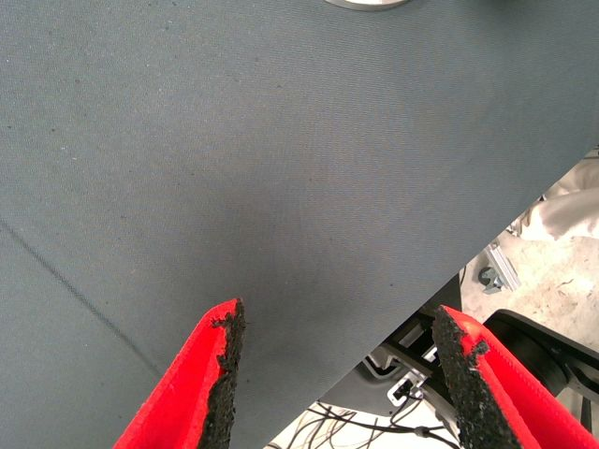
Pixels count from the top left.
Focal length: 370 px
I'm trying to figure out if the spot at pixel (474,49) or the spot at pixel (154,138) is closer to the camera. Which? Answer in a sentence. The spot at pixel (154,138) is in front.
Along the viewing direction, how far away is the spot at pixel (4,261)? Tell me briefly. Roughly 0.170 m.
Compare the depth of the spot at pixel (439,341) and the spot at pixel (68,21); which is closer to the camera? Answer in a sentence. The spot at pixel (439,341) is in front.
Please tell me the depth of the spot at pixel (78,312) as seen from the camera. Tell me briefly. Close to 0.183 m.
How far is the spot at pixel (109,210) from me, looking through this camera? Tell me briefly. 0.182 m or so.
